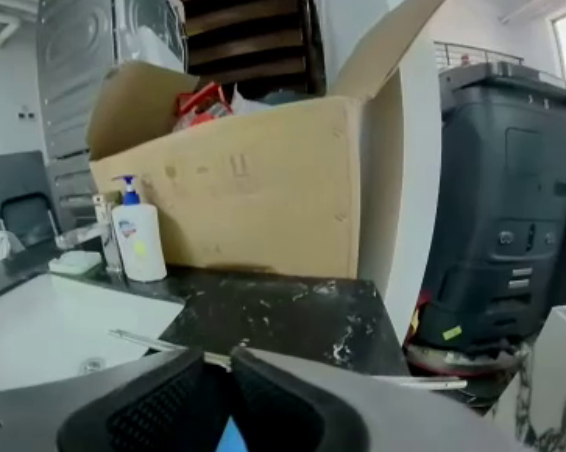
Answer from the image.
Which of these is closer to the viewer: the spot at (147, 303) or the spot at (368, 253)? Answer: The spot at (147, 303) is nearer the lens.
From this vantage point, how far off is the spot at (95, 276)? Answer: Close to 14.7 inches.
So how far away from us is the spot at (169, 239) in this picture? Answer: About 16.6 inches from the camera.
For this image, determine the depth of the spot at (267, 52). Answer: It's about 67.7 inches away.
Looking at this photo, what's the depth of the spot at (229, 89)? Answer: Maybe 78.3 inches.
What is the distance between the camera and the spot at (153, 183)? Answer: Close to 14.6 inches.
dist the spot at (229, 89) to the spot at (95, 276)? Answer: My estimate is 83.8 inches.
